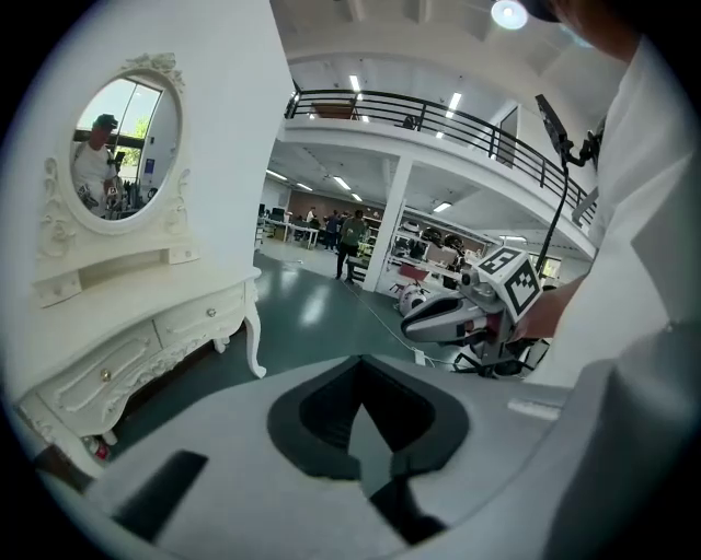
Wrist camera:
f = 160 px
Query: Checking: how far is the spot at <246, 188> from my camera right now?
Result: 3.1 feet
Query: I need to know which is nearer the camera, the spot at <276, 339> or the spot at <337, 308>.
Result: The spot at <276, 339>
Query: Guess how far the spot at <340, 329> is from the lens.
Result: 6.0 feet
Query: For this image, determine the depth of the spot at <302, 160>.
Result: 12.4 feet
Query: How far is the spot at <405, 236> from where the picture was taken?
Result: 9.6 feet
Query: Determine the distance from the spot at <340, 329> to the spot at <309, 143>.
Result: 11.3 feet
